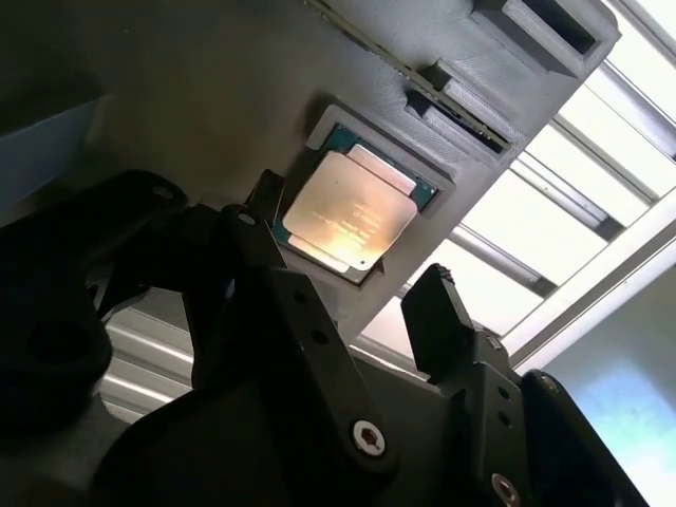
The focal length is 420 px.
Prompt: please estimate depth for the spot at (485, 243)
Report lengths in m. Leave out the unit.
Response: 0.195

Prompt: Which of these is closer to the viewer: the spot at (586, 305) or the spot at (233, 287)?
Response: spot at (233, 287)

Prompt: Is the gap between the camera and the spot at (530, 154) smaller than 0.4 meters? Write 1 for yes and 0 for no.
Response: 1

Prompt: Along the viewing direction, how far away is the spot at (93, 22)? Report lengths in m. Leave out the unit.
Response: 0.138

Prompt: What is the depth value of the spot at (204, 99)? Report lengths in m. Leave out the unit.
Response: 0.151

